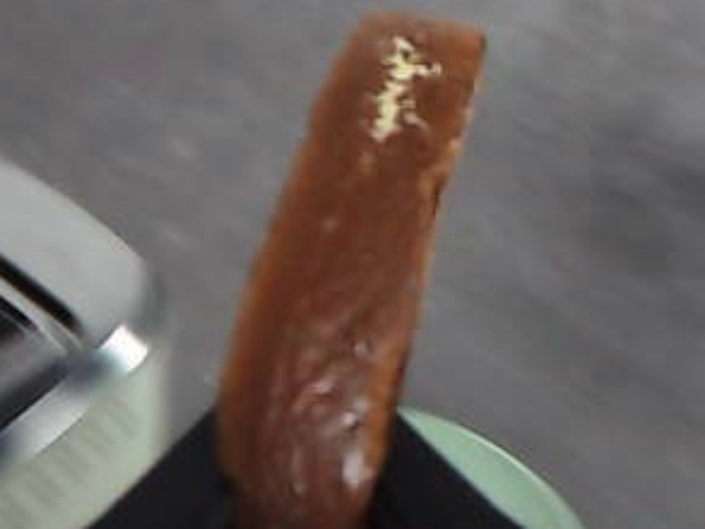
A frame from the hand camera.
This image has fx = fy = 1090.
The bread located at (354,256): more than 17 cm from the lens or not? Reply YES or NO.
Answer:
NO
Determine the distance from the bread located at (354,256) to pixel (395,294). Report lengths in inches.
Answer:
0.2 in
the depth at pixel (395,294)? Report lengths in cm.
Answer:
9.8 cm
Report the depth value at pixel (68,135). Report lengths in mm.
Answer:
749 mm
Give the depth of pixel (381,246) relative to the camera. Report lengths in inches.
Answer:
3.9 in
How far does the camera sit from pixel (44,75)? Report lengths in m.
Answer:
0.796 m
